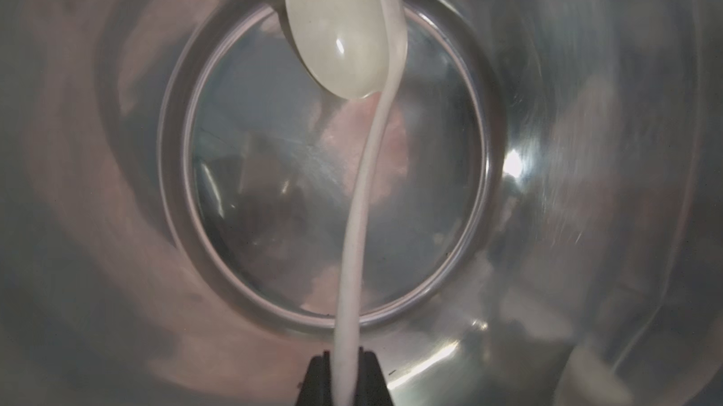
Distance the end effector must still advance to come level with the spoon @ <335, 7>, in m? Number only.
0.094

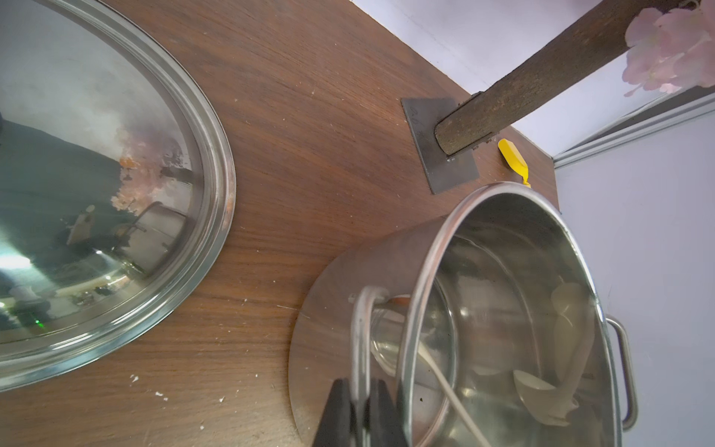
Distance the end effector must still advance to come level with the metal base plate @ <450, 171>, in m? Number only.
0.367

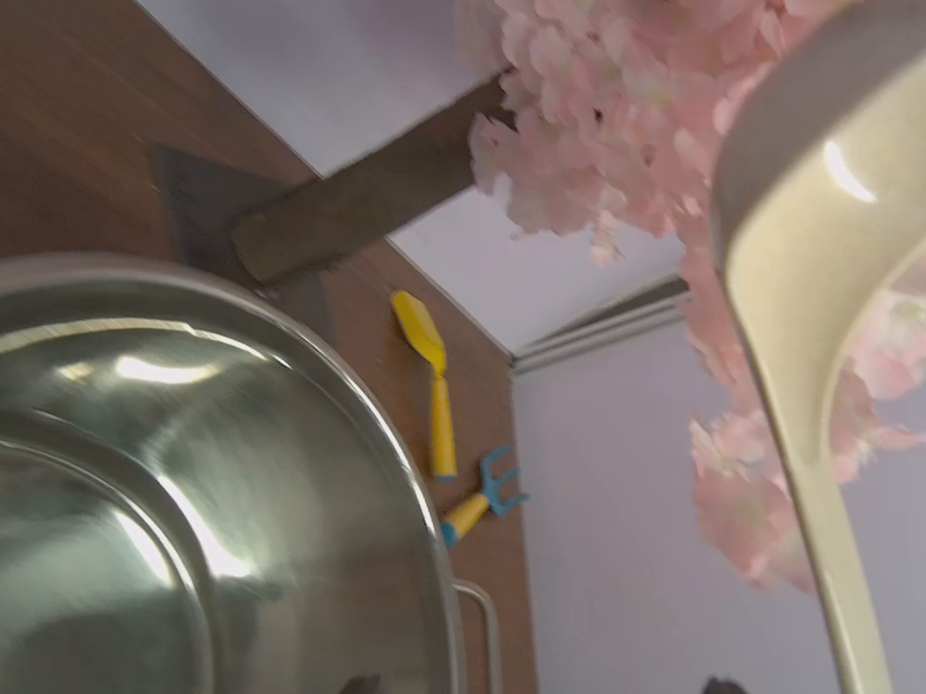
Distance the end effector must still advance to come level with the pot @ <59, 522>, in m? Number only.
0.153

